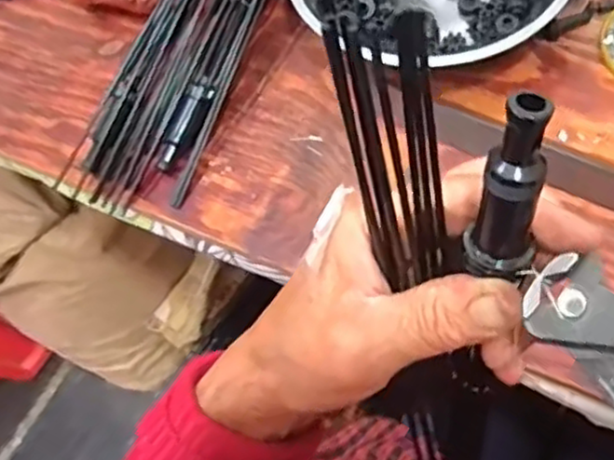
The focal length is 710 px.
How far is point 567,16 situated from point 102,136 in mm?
374

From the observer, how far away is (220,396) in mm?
289

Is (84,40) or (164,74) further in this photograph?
(84,40)

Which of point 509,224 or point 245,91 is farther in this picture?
point 245,91

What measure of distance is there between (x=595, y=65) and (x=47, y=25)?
0.48 metres

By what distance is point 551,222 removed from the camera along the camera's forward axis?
0.22 metres

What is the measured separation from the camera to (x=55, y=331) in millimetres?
1214

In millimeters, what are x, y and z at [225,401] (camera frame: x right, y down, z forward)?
(-28, 65, 287)

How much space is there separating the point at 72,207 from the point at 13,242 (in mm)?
88

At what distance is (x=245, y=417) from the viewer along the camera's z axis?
0.939 feet

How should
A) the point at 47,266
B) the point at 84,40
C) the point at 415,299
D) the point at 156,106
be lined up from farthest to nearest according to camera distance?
1. the point at 47,266
2. the point at 84,40
3. the point at 156,106
4. the point at 415,299

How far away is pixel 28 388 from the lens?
1.38 m

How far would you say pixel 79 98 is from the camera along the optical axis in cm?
62.7

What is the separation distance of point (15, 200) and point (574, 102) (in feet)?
2.43

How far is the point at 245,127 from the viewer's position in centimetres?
57.1

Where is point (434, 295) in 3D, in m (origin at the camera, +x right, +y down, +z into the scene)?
(0.044, 0.022, 0.240)

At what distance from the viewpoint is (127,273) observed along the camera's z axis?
1094 mm

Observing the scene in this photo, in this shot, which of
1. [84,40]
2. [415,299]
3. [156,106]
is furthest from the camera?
[84,40]

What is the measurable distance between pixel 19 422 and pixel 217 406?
3.961 ft

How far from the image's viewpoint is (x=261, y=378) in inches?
10.83

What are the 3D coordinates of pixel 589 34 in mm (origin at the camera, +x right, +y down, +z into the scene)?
(224, -156, 523)

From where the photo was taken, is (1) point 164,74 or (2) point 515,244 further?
(1) point 164,74

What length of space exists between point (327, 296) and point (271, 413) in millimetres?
55
